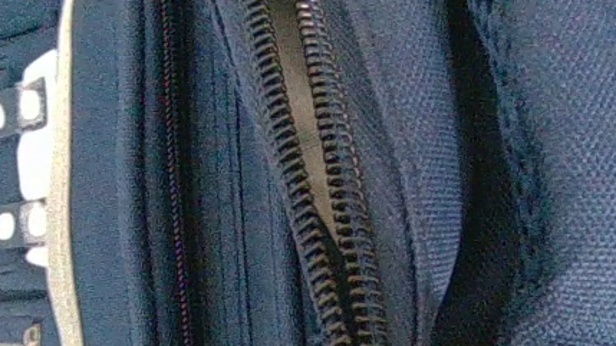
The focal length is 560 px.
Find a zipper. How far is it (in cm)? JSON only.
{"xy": [336, 259], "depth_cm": 7.8}
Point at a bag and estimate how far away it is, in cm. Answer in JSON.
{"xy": [473, 249], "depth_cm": 9.3}
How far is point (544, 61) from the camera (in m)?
0.08
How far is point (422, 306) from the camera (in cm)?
8.0
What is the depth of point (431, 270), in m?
0.08
